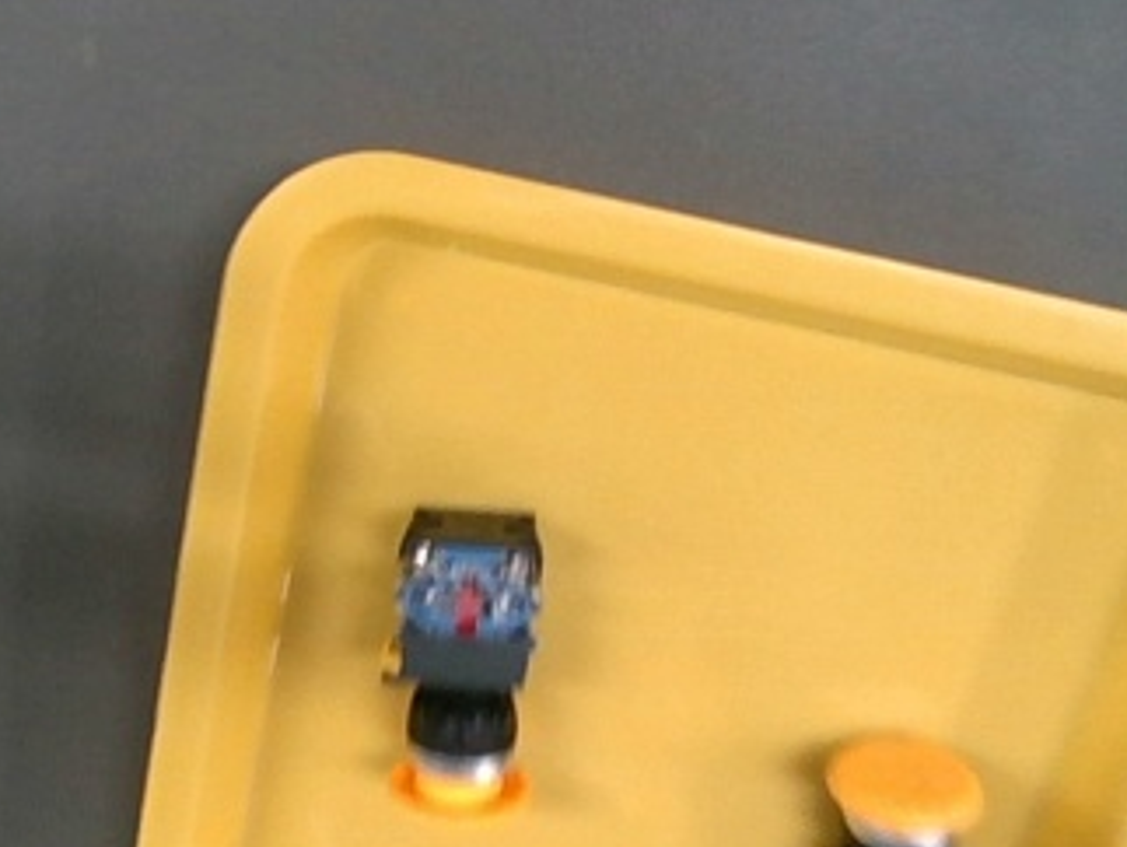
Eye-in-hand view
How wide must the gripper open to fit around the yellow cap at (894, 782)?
3.8 cm
